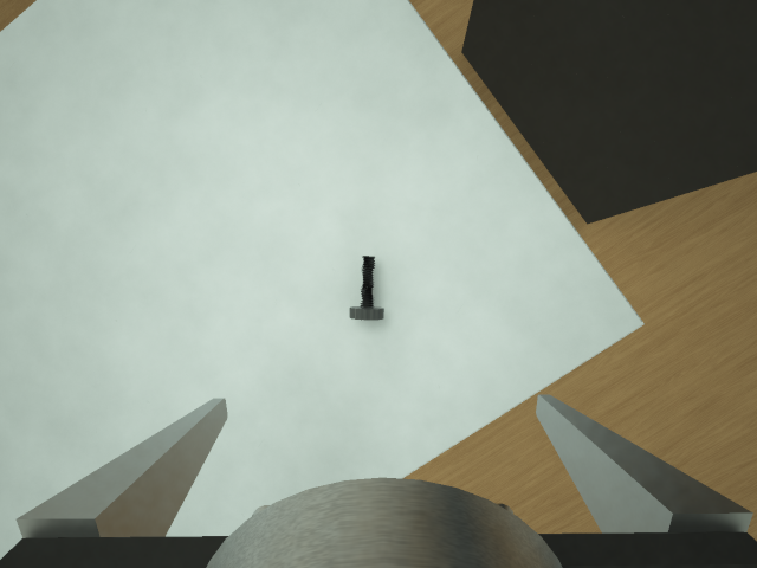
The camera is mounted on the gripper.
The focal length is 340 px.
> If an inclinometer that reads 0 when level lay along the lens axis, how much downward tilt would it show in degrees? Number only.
85
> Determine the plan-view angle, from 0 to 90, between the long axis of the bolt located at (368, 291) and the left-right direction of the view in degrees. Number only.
88
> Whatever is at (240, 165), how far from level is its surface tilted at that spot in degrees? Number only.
0
